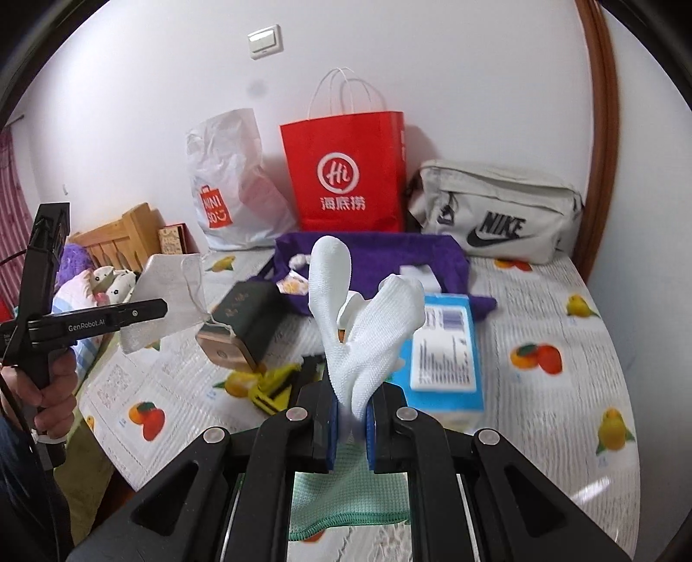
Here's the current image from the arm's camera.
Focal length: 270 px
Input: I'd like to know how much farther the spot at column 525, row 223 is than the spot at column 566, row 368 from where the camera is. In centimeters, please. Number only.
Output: 14.8
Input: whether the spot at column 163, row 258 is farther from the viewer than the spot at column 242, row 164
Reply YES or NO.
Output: NO
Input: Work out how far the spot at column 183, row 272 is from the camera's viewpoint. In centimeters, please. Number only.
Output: 22.0
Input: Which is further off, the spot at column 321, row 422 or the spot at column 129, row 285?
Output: spot at column 129, row 285
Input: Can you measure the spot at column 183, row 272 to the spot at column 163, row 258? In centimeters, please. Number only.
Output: 2.5
